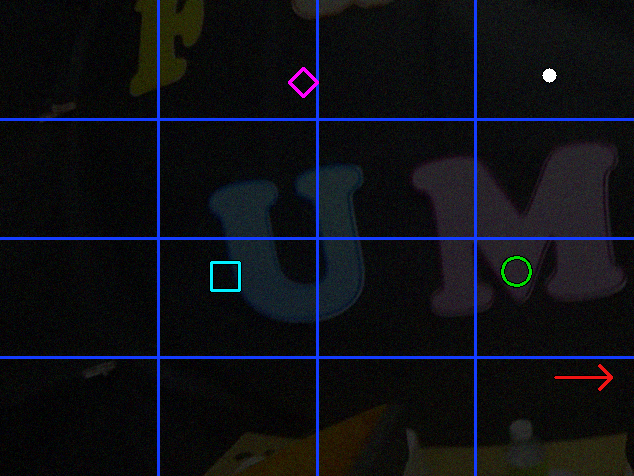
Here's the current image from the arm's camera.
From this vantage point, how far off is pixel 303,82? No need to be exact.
821 mm or so.
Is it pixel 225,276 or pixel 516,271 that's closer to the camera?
Closer: pixel 516,271
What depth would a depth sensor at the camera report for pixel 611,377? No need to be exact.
Close to 671 mm.
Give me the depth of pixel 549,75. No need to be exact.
Maybe 627 mm.
